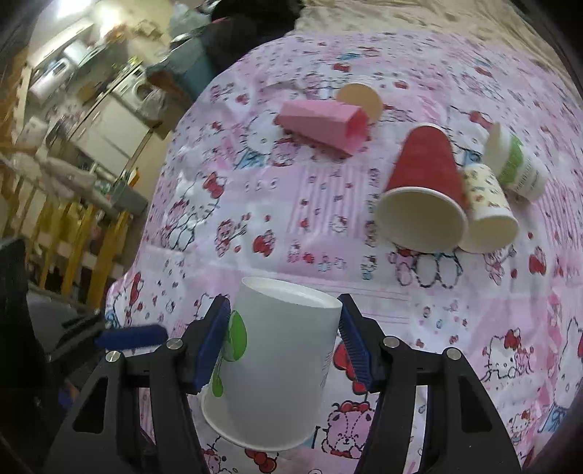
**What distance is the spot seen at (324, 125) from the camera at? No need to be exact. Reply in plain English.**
Looks like 10 inches.

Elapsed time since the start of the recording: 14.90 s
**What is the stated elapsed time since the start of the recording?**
The stated elapsed time since the start of the recording is 14.90 s.

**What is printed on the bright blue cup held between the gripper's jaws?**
The cup between the gripper's jaws is white rather than bright blue, and it has a green print on it.

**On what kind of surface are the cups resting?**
A patterned cloth

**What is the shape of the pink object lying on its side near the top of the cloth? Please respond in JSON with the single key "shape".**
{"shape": "hexagonal"}

